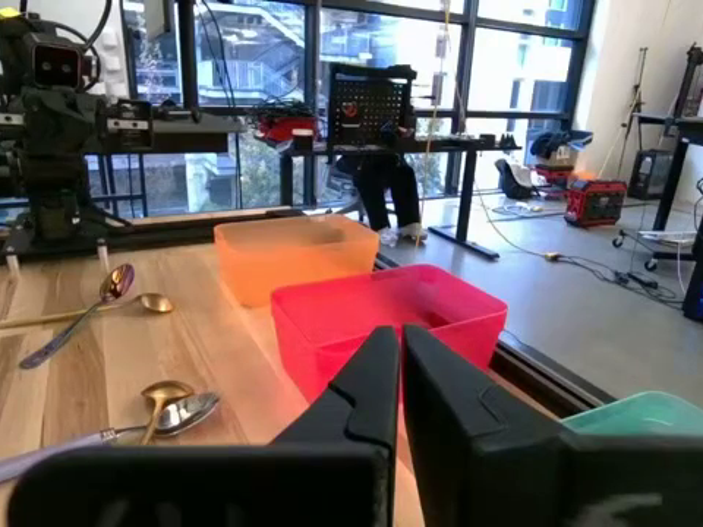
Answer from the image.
Measure the straight-line distance from pixel (320, 113) to pixel (385, 122). Answer in metres. Tell me briefly.
The direct distance between pixel (320, 113) and pixel (385, 122) works out to 0.80m.
Between pixel (385, 122) and pixel (204, 198), what's closest to the camera? Tell me briefly.
Comparing pixel (385, 122) and pixel (204, 198), the smaller distance from the camera belongs to pixel (385, 122).
pixel (450, 57) further from lens than pixel (520, 441)
Yes or no?
yes
